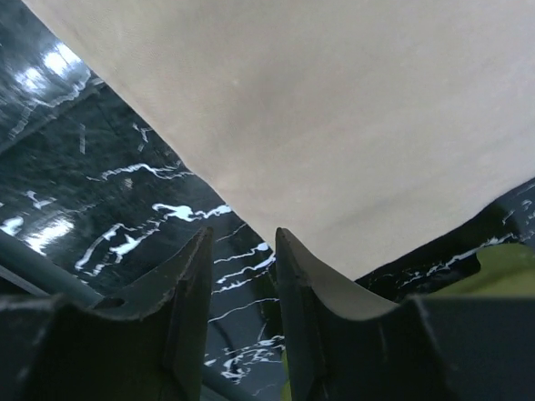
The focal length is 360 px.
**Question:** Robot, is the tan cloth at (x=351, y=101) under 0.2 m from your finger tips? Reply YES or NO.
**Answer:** YES

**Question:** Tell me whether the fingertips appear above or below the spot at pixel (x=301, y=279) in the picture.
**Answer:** above

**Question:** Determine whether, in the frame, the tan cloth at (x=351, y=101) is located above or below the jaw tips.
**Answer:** above

